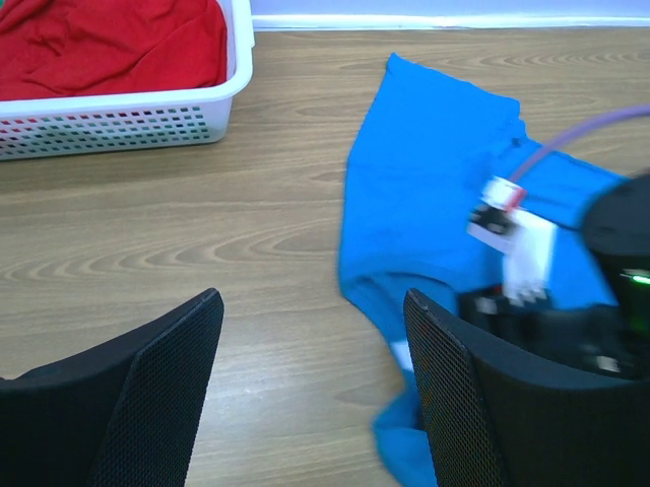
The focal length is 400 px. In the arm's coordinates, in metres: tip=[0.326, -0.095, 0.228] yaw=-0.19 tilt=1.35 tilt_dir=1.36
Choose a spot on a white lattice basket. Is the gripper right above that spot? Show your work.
White lattice basket: at (181, 117)
Spot straight below the gripper: (298, 383)
Gap right in the picture ≈ -0.115 m
Gap up in the picture ≈ 0.221 m
Picture right, in the arm's axes = (cos(yaw), sin(yaw)) = (cos(-0.19), sin(-0.19)) = (0.982, -0.189)
Picture up, in the arm's axes = (-sin(yaw), cos(yaw)) = (0.189, 0.982)
Move = gap right * picture right + gap up * picture up = -0.115 * (0.982, -0.189) + 0.221 * (0.189, 0.982) = (-0.071, 0.239) m
New position = tip + move = (0.326, -0.095) + (-0.071, 0.239) = (0.255, 0.144) m
Distance to move = sqrt((-0.071)^2 + 0.239^2) = 0.249 m
Lined up (within 0.02 m)? 0.249 >= 0.02, so no
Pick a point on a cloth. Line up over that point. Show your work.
Cloth: at (437, 136)
Spot straight below the gripper: (298, 383)
Gap right in the picture ≈ 0.152 m
Gap up in the picture ≈ 0.272 m
Picture right, in the arm's axes = (cos(yaw), sin(yaw)) = (cos(-0.19), sin(-0.19)) = (0.982, -0.189)
Picture up, in the arm's axes = (-sin(yaw), cos(yaw)) = (0.189, 0.982)
Move = gap right * picture right + gap up * picture up = 0.152 * (0.982, -0.189) + 0.272 * (0.189, 0.982) = (0.201, 0.238) m
New position = tip + move = (0.326, -0.095) + (0.201, 0.238) = (0.527, 0.143) m
Distance to move = sqrt(0.201^2 + 0.238^2) = 0.312 m
Lined up before moving (within 0.02 m)? 0.312 >= 0.02, so no
